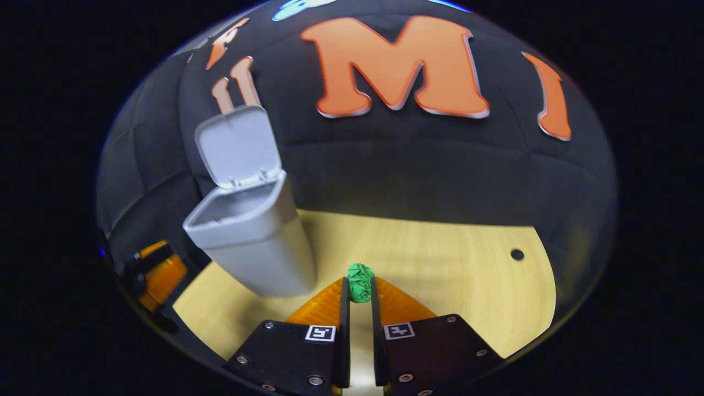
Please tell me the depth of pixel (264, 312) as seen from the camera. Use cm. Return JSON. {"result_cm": 35.2}
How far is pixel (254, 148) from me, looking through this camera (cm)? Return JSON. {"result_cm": 33.9}
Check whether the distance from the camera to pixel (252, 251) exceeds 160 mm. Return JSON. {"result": true}
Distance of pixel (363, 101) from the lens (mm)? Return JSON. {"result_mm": 301}
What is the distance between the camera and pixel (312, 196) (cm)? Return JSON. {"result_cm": 55.7}
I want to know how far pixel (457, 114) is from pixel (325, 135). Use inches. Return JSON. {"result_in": 11.6}
